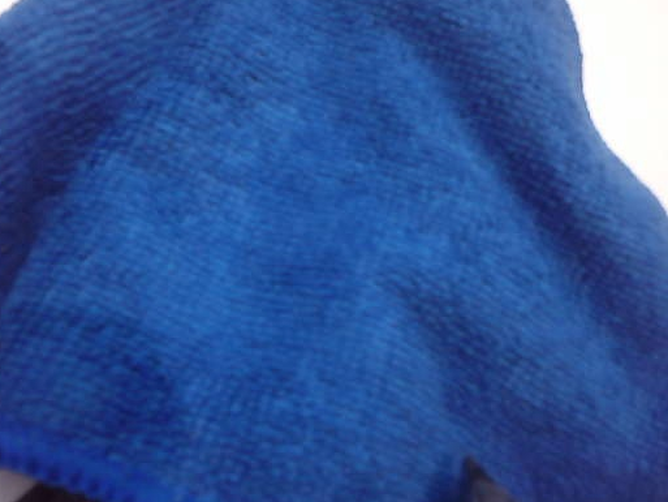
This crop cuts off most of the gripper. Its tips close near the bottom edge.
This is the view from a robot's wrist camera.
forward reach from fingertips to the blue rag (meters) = 0.030
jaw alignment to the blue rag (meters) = right: 0.000, up: 0.029
